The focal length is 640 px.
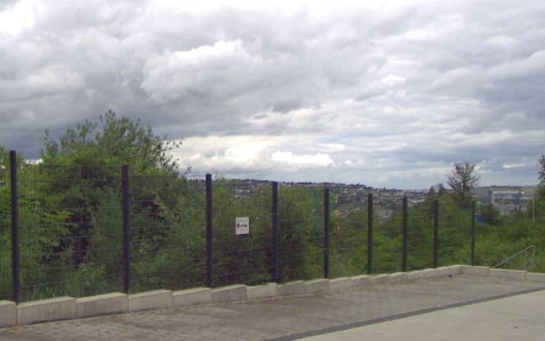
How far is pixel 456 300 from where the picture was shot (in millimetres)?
13193

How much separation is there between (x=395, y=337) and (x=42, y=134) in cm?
895

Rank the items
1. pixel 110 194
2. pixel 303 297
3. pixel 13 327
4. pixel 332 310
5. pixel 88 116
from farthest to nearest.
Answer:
pixel 88 116, pixel 110 194, pixel 303 297, pixel 332 310, pixel 13 327

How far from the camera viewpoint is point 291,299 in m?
12.1

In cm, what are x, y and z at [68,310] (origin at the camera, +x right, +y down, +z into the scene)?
(-285, 188, 858)

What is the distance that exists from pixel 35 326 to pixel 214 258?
525 cm

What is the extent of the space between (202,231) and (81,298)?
4.27m

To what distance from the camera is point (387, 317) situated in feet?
33.6

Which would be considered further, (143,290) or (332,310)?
(332,310)

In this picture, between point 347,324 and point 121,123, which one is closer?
point 347,324

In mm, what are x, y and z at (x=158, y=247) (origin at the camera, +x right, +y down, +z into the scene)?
(-2457, 1591, 13635)

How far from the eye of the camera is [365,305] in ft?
38.5

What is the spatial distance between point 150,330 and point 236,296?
3859 millimetres

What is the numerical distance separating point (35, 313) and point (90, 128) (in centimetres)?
1695

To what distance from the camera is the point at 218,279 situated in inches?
489

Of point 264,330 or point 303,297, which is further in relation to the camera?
point 303,297

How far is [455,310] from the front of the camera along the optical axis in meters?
11.7

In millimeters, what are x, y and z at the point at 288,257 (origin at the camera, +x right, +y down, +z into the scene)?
(291, 1778, 13885)

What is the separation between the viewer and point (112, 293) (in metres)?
9.34

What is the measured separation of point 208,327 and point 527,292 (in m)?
9.66

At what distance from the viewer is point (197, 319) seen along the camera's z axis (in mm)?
9025

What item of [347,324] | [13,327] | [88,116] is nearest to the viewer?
[13,327]

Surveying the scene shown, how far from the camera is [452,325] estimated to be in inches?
393
